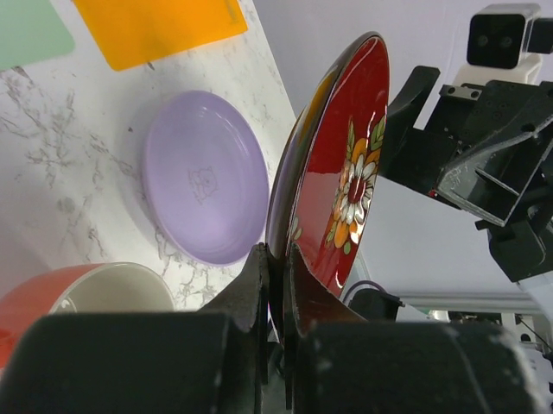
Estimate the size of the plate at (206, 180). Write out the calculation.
Physical span ≈ 19.1 cm
Edges: (178, 96), (233, 263)
Apparent span = √((233 - 178)² + (263 - 96)²) = 176 px
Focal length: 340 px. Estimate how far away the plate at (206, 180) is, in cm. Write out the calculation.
Depth = focal length · physical span / apparent span = 340 · 19.1 / 176 = 36.9 cm
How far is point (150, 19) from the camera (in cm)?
35.8
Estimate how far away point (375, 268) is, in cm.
84.3
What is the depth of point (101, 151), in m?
0.297
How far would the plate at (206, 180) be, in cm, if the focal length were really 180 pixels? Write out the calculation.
Depth = focal length · physical span / apparent span = 180 · 19.1 / 176 = 19.5 cm
